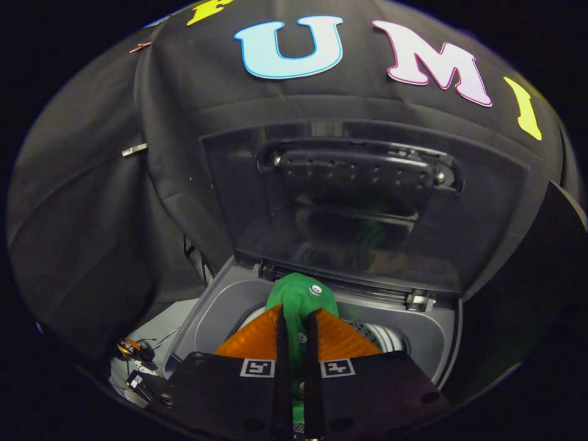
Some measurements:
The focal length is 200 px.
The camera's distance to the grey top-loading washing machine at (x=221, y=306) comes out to 24.4 cm.
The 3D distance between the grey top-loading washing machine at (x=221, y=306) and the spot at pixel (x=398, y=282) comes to 23.9 cm.
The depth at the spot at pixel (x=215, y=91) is 46.7 cm.
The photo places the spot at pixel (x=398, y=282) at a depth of 21.4 cm.
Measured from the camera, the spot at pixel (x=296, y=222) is 22.7 cm away.
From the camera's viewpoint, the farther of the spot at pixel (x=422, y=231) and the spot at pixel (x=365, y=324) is the spot at pixel (x=365, y=324).
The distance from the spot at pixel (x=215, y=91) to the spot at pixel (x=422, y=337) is 82.2 cm.
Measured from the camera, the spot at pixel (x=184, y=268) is 96.9 cm away.
